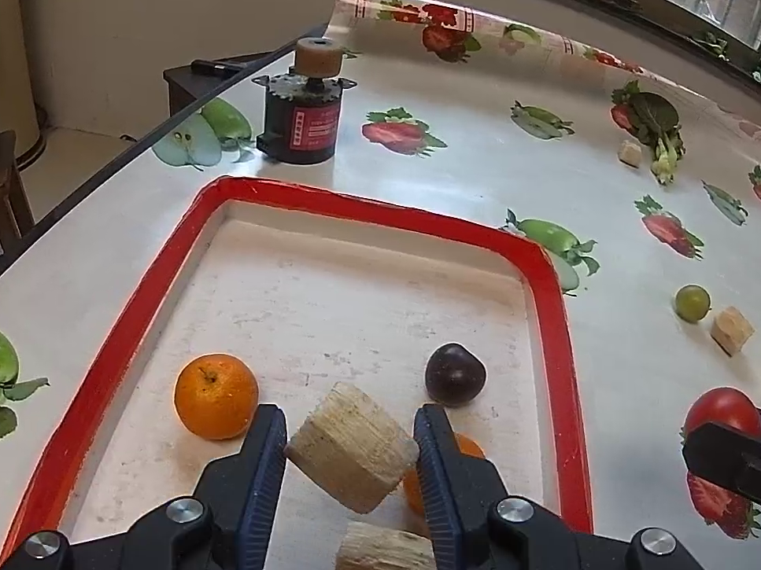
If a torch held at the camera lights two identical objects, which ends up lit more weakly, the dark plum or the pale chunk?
The dark plum

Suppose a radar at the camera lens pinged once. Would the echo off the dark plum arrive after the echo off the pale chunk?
Yes

